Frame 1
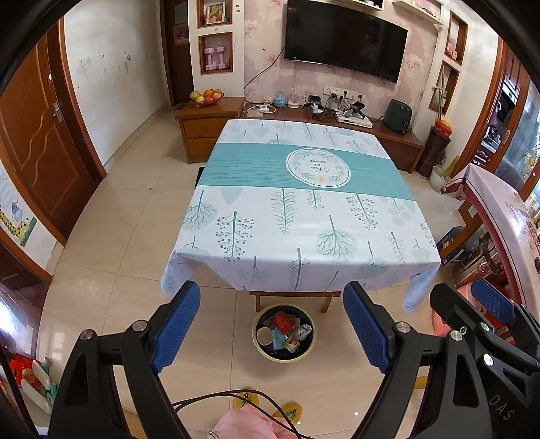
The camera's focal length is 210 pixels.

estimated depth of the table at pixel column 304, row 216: 47.9 cm
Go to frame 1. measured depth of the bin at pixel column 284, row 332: 74.1 cm
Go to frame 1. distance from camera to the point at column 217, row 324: 91.9 cm
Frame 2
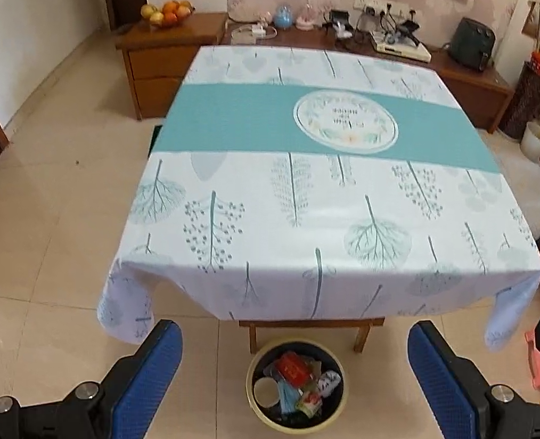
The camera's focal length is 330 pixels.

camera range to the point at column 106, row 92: 188.0 cm
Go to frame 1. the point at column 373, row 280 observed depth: 46.7 cm
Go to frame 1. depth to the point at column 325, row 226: 46.2 cm
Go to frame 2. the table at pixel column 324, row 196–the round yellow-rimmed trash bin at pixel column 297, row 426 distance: 55.4 cm
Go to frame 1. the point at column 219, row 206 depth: 48.8 cm
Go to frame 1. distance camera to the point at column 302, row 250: 42.3 cm
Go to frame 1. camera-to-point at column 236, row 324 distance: 92.6 cm
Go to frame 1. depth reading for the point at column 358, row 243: 43.7 cm
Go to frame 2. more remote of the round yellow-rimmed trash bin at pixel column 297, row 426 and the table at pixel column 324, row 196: The round yellow-rimmed trash bin
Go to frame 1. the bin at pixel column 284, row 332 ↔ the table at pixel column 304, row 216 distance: 51.1 cm
